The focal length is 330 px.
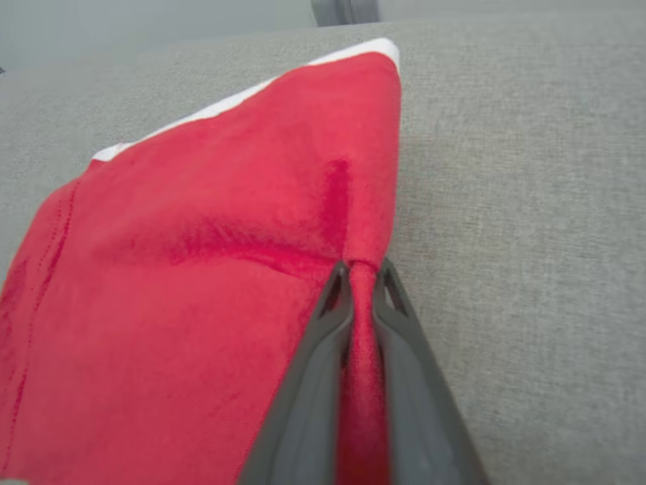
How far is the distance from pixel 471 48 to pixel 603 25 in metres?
0.076

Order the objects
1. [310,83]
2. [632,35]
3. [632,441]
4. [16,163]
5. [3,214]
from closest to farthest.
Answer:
[632,441], [310,83], [632,35], [3,214], [16,163]

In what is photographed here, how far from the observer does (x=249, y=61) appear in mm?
258

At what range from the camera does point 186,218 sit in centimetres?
14.6

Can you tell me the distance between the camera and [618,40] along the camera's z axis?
0.166 m

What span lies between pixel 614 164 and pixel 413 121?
0.096 meters

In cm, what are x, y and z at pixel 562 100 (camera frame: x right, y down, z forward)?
(12.2, -7.3, 15.7)

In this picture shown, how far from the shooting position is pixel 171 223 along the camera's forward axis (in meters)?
0.149

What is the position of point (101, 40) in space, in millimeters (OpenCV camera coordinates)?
(-483, -442, 744)

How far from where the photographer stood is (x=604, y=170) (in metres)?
0.135

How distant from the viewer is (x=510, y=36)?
19.2 centimetres

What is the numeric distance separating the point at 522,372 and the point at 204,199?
0.140 meters

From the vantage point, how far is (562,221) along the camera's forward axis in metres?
0.130

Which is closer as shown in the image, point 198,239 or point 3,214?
point 198,239

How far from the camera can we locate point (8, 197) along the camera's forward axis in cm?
26.5

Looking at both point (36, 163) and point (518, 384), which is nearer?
point (518, 384)

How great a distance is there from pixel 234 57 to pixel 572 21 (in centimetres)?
23.7

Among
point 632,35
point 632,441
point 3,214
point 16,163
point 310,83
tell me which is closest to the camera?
point 632,441

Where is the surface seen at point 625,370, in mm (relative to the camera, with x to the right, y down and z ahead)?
(104, 44, 103)

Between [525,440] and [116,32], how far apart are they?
37.32 inches

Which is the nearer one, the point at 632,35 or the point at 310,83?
the point at 310,83

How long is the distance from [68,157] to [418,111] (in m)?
0.258

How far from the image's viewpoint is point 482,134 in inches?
6.37
